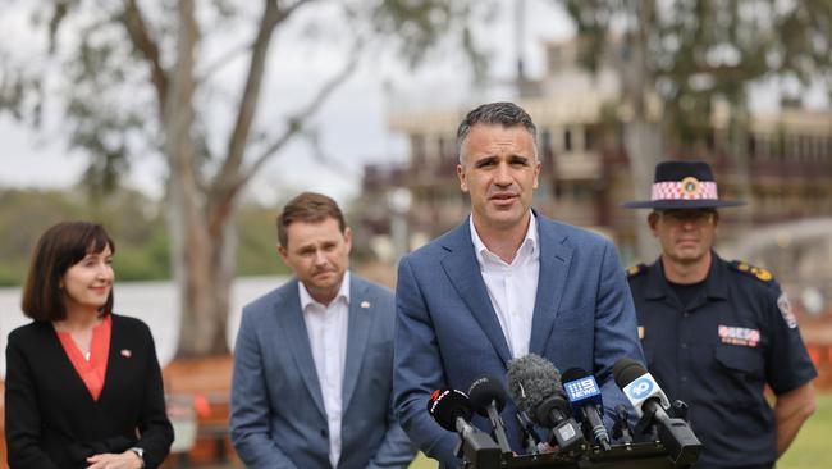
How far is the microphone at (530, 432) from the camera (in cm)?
322.7
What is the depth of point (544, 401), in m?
3.092
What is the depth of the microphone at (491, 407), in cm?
318.8
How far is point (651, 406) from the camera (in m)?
3.133
